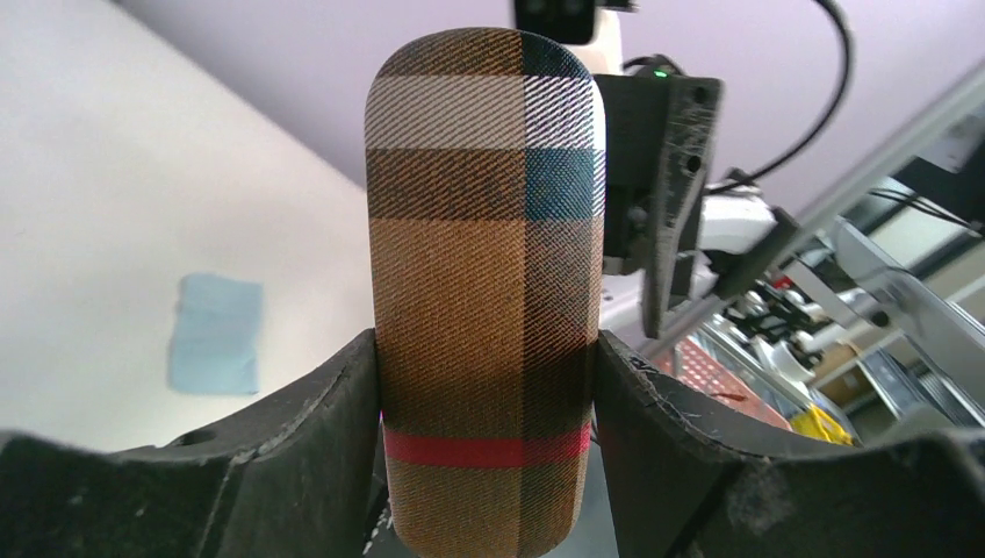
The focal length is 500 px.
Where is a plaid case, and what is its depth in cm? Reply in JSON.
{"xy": [487, 119], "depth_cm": 11.6}
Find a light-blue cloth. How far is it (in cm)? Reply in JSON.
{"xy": [220, 307], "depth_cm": 47.6}
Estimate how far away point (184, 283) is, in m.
0.471
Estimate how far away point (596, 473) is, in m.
0.627
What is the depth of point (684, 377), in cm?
88.2
